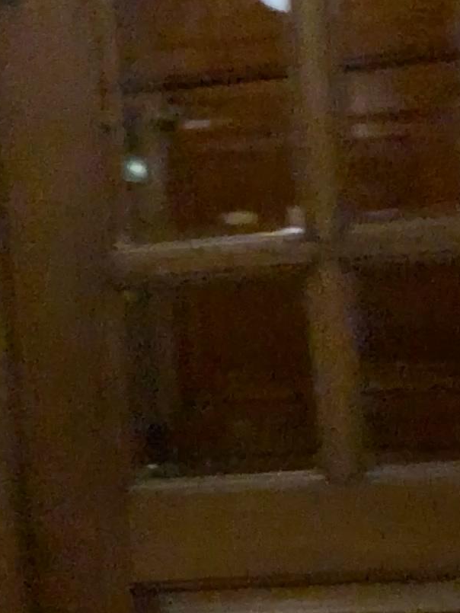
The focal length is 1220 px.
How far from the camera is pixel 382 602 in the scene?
6.27 feet

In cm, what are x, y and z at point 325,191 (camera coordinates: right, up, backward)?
(14, 17, -186)

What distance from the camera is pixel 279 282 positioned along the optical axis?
1931 millimetres

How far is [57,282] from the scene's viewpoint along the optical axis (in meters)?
1.92

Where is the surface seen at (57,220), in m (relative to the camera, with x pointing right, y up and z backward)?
(-0.27, 0.14, -1.92)

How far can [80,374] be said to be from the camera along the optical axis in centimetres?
195

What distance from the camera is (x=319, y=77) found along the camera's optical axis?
1.86 metres

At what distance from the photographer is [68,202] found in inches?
75.8

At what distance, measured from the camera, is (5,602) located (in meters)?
1.95

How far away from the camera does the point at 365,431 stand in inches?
75.3

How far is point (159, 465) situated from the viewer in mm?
1990
